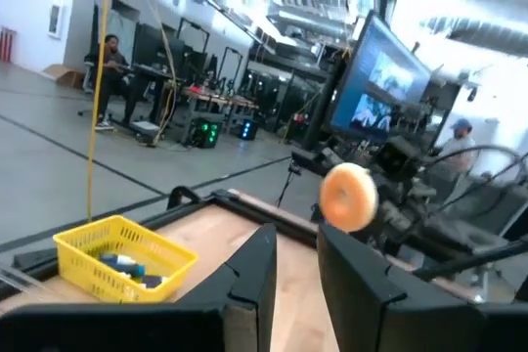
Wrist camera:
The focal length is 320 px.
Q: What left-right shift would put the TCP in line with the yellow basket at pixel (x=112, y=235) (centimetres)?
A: left 24.5 cm
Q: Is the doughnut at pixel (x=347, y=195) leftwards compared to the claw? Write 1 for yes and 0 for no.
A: 0
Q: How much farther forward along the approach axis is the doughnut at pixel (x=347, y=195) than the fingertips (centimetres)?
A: 27.6 cm
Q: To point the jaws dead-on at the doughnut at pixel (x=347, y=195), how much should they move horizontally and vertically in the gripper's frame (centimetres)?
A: right 9.2 cm, then down 10.1 cm
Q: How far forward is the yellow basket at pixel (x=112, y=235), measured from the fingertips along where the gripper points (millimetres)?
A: 324 mm
